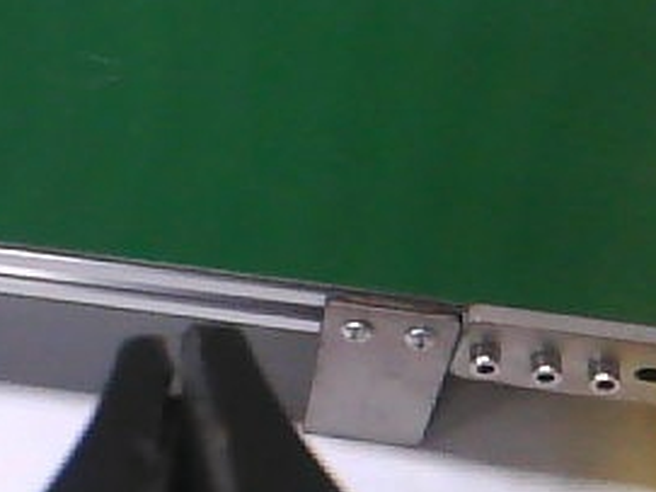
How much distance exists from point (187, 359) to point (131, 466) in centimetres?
2.0

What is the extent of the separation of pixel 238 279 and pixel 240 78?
0.07m

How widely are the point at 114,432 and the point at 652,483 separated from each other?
286 millimetres

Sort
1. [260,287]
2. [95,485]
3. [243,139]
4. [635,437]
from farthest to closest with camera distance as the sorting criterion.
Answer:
[635,437] > [243,139] > [260,287] > [95,485]

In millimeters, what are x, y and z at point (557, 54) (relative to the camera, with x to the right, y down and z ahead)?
(66, -55, 351)

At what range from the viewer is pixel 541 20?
358 mm

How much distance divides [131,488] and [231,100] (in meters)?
0.25

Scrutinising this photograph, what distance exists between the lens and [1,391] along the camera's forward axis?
0.35 meters

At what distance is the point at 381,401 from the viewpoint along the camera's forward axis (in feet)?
1.08

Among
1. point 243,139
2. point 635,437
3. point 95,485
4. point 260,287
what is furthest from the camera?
point 635,437

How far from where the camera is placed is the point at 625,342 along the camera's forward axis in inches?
11.75

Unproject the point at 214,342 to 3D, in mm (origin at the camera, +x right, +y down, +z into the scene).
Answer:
(-11, 9, 111)

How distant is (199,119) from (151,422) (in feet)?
0.77

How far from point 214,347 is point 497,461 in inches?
10.04

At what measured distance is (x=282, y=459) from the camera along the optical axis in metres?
0.09

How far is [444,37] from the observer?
0.35m

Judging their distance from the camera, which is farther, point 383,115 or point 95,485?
point 383,115

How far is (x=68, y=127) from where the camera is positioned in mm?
316

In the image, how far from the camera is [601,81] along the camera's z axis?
34.7cm

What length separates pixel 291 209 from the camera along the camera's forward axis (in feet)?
1.01

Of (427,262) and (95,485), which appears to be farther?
(427,262)

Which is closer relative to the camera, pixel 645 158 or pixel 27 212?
pixel 27 212

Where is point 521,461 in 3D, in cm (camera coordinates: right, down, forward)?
(5.3, 5.9, 35.4)
